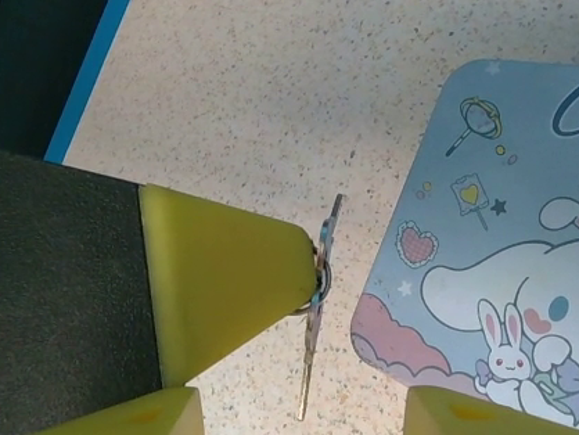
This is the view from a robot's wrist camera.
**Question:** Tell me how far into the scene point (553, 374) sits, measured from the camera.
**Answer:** 0.167 m

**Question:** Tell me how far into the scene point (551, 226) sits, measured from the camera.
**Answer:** 0.179 m

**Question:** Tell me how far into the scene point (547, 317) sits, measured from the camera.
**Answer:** 0.173 m

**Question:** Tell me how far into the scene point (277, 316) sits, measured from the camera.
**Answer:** 0.104 m

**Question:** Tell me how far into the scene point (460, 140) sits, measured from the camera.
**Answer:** 0.209 m

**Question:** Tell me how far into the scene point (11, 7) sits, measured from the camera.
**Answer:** 0.610 m

